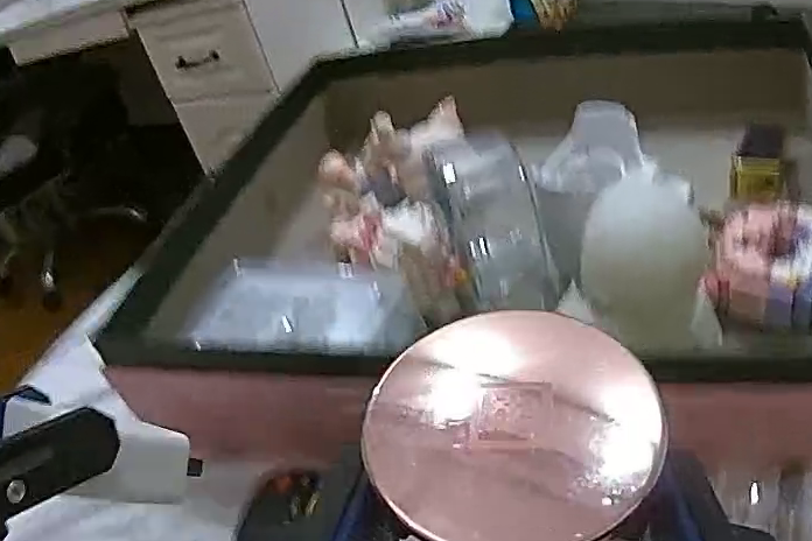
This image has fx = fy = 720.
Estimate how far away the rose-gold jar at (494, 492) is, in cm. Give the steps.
Physical size ≈ 4.1 cm
Endpoints: (399, 532), (664, 421)
Size in pixels = √((664 - 399)² + (532 - 421)²) = 287 px
Depth = focal length × physical size / size in pixels = 720 × 4.1 / 287 = 10.3 cm
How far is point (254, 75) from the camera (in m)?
1.16
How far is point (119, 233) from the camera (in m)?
1.87
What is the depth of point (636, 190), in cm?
21.6
